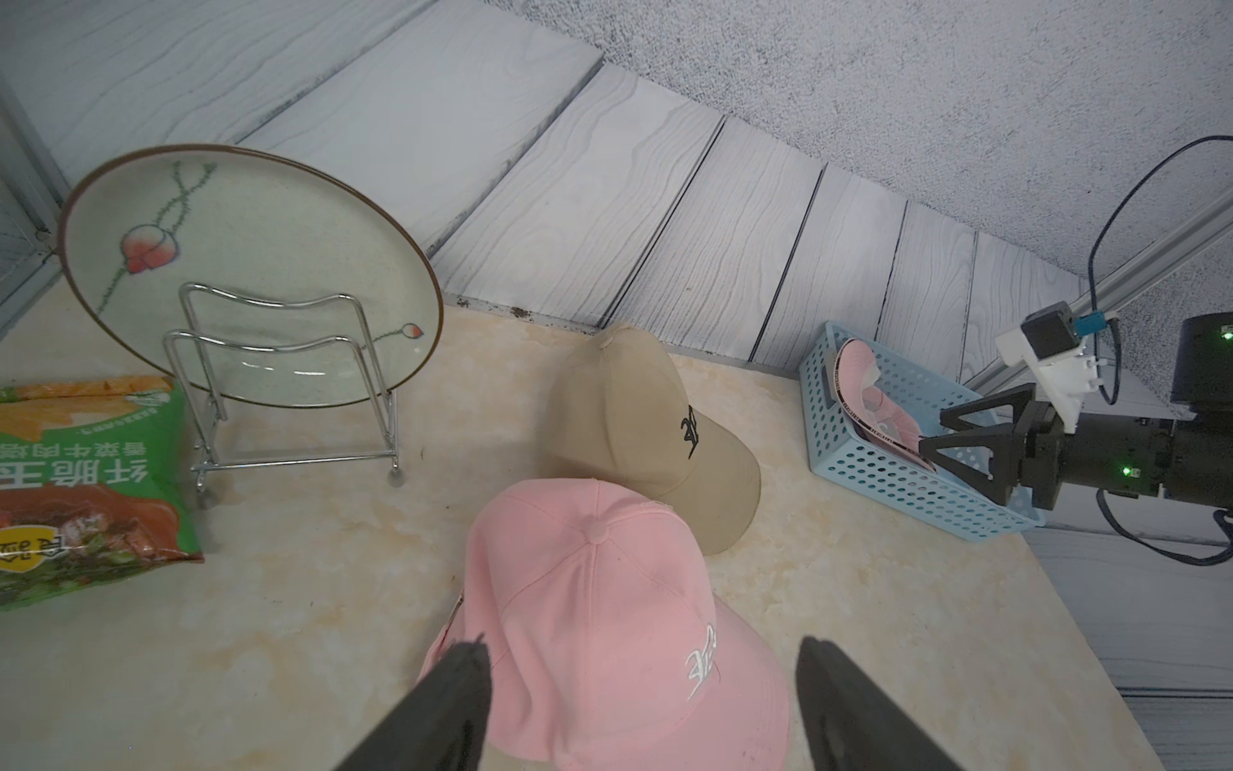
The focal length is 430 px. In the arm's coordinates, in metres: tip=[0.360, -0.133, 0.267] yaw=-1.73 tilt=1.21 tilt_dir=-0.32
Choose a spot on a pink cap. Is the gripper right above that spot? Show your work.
Pink cap: at (636, 678)
Where the gripper would land: (479, 752)
Gap right in the picture ≈ 0.066 m
Gap up in the picture ≈ 0.026 m
Picture right, in the arm's axes = (cos(yaw), sin(yaw)) = (cos(-1.73), sin(-1.73)) = (-0.159, -0.987)
Picture up, in the arm's axes = (-sin(yaw), cos(yaw)) = (0.987, -0.159)
Move = gap right × picture right + gap up × picture up = 0.066 × (-0.159, -0.987) + 0.026 × (0.987, -0.159) = (0.015, -0.069) m
New position = tip + move = (0.360, -0.133) + (0.015, -0.069) = (0.375, -0.202) m
Distance to move = √(0.015² + (-0.069)²) = 0.071 m
Lined up (within 0.02 m)? 0.071 ≥ 0.02, so no
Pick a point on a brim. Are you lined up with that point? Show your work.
Brim: at (717, 496)
Where the gripper would land: (479, 752)
Gap right in the picture ≈ 0.183 m
Gap up in the picture ≈ 0.193 m
Picture right, in the arm's axes = (cos(yaw), sin(yaw)) = (cos(-1.73), sin(-1.73)) = (-0.159, -0.987)
Picture up, in the arm's axes = (-sin(yaw), cos(yaw)) = (0.987, -0.159)
Move = gap right × picture right + gap up × picture up = 0.183 × (-0.159, -0.987) + 0.193 × (0.987, -0.159) = (0.161, -0.211) m
New position = tip + move = (0.360, -0.133) + (0.161, -0.211) = (0.521, -0.344) m
Distance to move = √(0.161² + (-0.211)²) = 0.265 m
Lined up (within 0.02 m)? 0.265 ≥ 0.02, so no
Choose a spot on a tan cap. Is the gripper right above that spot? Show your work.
Tan cap: at (623, 432)
Where the gripper would land: (479, 752)
Gap right in the picture ≈ 0.060 m
Gap up in the picture ≈ 0.189 m
Picture right, in the arm's axes = (cos(yaw), sin(yaw)) = (cos(-1.73), sin(-1.73)) = (-0.159, -0.987)
Picture up, in the arm's axes = (-sin(yaw), cos(yaw)) = (0.987, -0.159)
Move = gap right × picture right + gap up × picture up = 0.060 × (-0.159, -0.987) + 0.189 × (0.987, -0.159) = (0.177, -0.089) m
New position = tip + move = (0.360, -0.133) + (0.177, -0.089) = (0.537, -0.222) m
Distance to move = √(0.177² + (-0.089)²) = 0.198 m
Lined up (within 0.02 m)? 0.198 ≥ 0.02, so no
